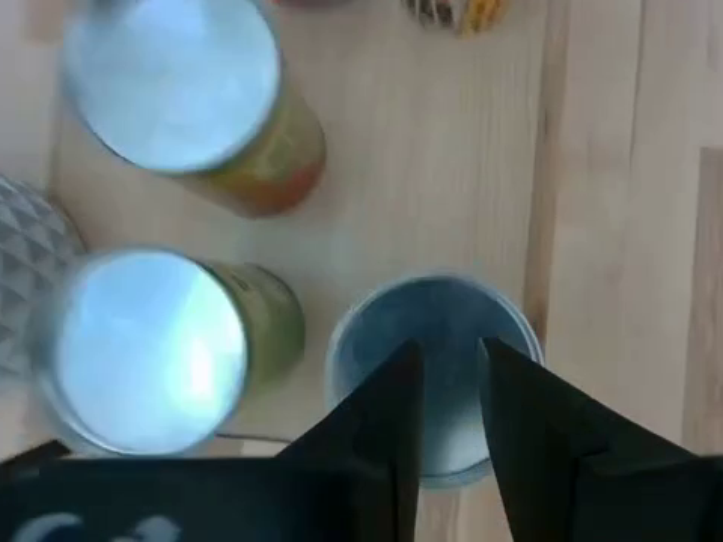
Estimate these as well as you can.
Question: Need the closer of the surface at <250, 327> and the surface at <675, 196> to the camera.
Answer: The surface at <250, 327>

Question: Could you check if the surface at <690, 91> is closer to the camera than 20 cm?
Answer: No

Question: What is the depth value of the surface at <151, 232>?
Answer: About 30.4 cm

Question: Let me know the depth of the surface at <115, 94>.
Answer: About 15.7 cm

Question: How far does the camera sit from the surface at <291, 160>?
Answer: About 19.8 cm

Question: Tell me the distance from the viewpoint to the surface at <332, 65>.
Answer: About 25.9 cm

